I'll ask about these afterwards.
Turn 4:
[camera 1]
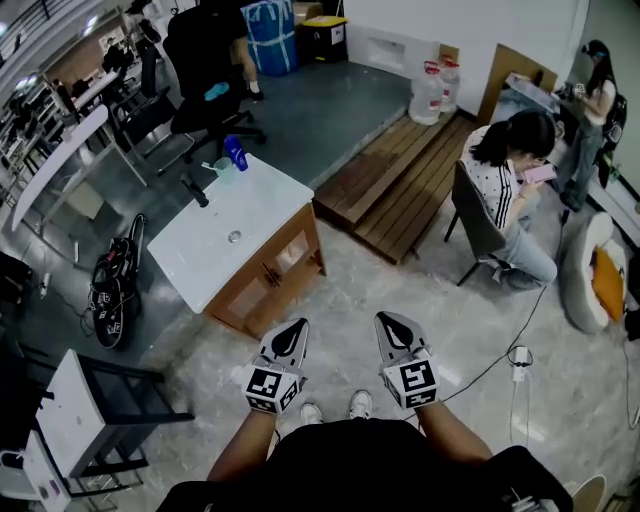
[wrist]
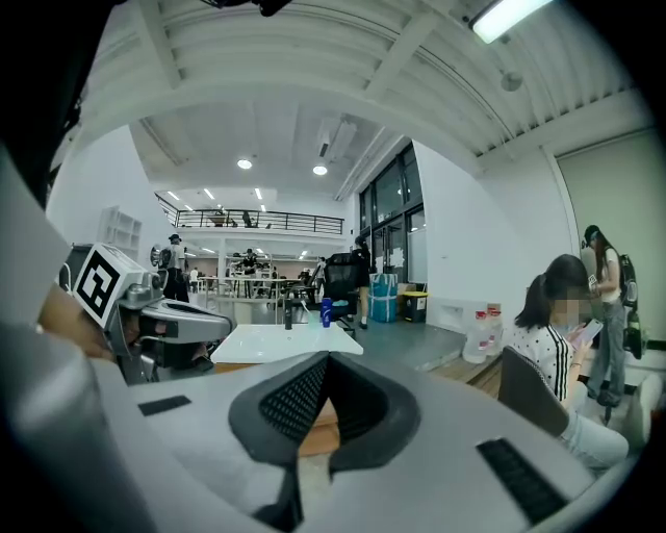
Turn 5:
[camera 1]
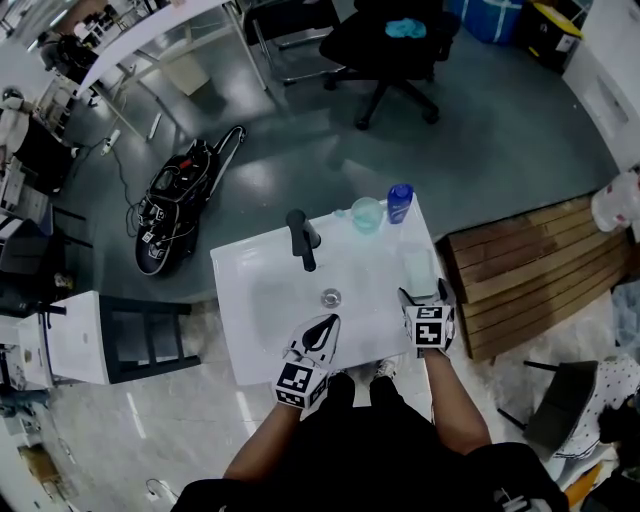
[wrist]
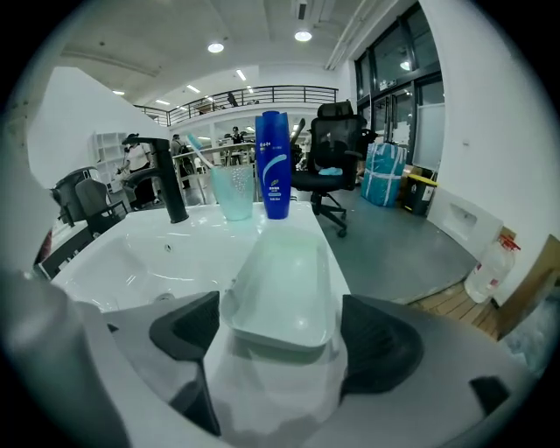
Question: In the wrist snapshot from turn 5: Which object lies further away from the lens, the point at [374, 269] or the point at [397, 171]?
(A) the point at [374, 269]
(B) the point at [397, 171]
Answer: B

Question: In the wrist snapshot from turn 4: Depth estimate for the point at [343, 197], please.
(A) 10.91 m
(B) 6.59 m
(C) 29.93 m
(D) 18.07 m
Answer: B

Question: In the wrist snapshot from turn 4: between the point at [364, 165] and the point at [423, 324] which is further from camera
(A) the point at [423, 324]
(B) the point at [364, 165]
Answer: B

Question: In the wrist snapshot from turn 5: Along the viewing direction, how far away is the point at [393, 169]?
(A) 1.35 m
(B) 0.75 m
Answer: A

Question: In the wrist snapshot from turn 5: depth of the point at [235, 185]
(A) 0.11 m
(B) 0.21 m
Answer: B

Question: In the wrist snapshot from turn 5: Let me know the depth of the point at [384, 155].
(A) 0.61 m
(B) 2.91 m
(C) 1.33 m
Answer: C

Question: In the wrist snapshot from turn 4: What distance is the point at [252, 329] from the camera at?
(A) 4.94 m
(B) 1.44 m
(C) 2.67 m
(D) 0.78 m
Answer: D

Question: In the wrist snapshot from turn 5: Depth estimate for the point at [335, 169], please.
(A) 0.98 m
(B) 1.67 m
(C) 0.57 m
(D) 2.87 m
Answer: A

